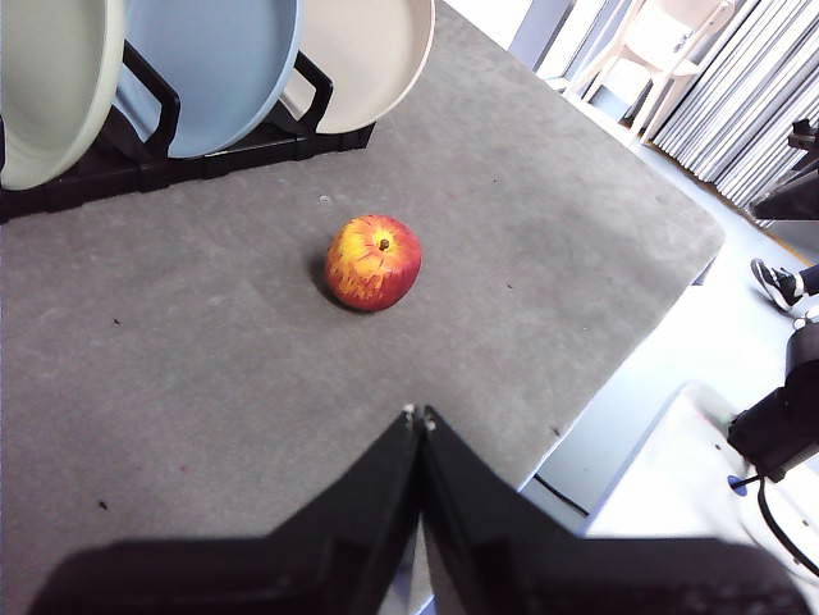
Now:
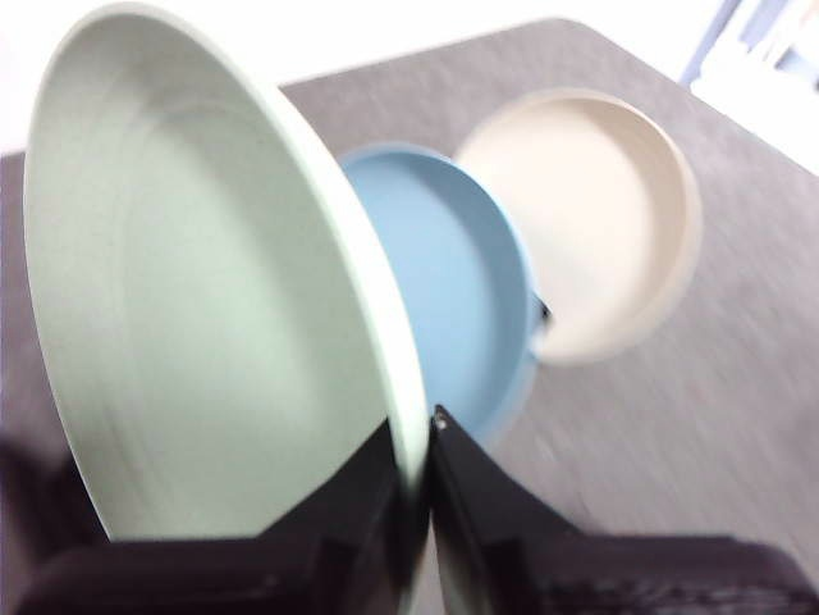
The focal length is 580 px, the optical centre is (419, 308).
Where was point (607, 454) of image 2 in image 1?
[374, 210]
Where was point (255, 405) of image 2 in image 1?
out of view
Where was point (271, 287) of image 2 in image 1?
out of view
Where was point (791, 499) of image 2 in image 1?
[508, 261]
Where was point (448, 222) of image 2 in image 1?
out of view
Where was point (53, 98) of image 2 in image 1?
out of view
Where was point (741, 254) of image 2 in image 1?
[504, 132]
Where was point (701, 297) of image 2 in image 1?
[468, 147]
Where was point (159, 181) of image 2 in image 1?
out of view
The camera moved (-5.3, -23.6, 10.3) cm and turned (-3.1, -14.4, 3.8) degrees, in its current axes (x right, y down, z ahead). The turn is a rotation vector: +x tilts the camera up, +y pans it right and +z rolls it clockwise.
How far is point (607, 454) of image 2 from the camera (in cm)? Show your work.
In image 1: (374, 210)
Lens distortion: small
Without the rotation = (374, 210) rotated by (3.1, 14.4, -3.8) degrees = (513, 174)
Disparity in y = 174 - 454 = -280 px
Pixels from centre = 174 - 308 = -134 px
Depth = (focal length * move down - pixels from centre * move ahead) / disparity = (580 * (-23.6) - (-134) * 10.3) / (-280) = (-13688 - (-1380.2)) / (-280) = -12307.8 / (-280) = 44.0 cm
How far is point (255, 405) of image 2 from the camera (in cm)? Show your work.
In image 1: out of view, so can't triangulate
Depth by eye ≈ 17.9 cm
